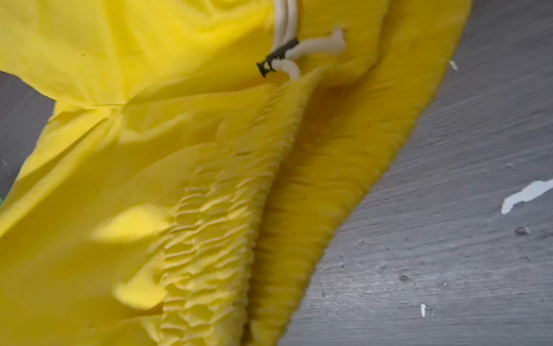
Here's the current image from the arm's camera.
Is point (410, 60) set back farther from the camera than point (170, 23)?
No
Could you tell me how far apart point (102, 118) and point (265, 323) really are? No need to be exact. Write numbers in words.
Twenty-eight centimetres
Please report the distance between the lens and point (225, 55). No need to be exact. Write numbers in words.
Twenty-five centimetres
